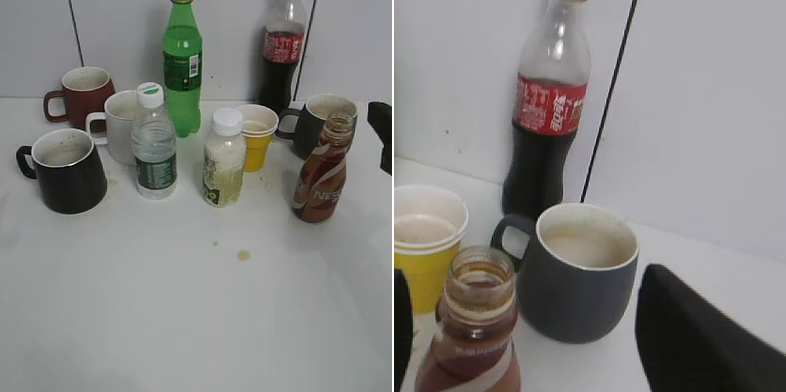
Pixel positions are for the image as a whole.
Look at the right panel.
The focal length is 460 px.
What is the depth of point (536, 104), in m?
0.378
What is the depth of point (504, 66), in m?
0.434
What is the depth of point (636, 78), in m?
0.412
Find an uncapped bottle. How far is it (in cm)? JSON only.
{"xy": [469, 377], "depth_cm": 20.7}
